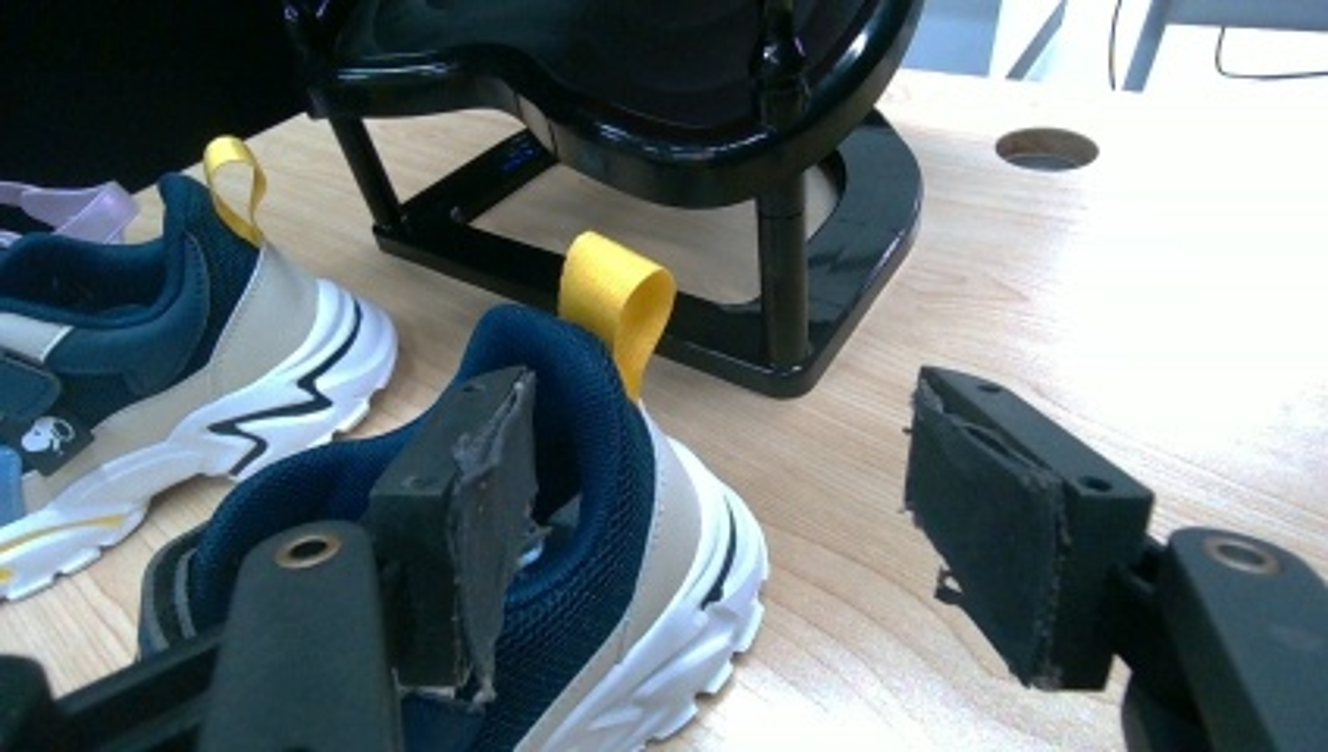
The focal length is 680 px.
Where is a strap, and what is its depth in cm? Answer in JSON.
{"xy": [615, 292], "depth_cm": 14.2}
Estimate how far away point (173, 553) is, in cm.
12.8
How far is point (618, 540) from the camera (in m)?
0.139
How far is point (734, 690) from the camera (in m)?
0.186
